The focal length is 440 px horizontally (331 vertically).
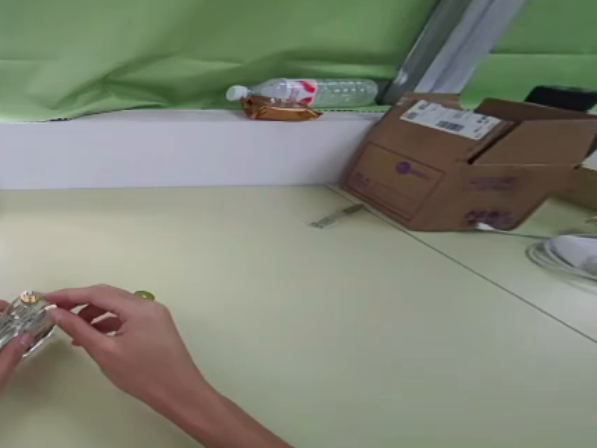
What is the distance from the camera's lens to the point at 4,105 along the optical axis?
54.5cm

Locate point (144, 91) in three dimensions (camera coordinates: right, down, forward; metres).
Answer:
(-0.193, -0.271, 0.671)

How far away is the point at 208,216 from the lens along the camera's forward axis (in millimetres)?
659

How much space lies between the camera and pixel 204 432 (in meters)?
0.299

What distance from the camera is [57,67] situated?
0.558 m

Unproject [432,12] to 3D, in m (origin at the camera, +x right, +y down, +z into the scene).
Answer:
(0.180, -0.417, 0.846)

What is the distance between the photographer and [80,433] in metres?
0.312

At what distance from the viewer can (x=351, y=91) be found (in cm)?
83.7

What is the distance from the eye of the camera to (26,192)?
529mm

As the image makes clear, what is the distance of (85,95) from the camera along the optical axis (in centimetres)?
61.3

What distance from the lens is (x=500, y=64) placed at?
110.7 centimetres
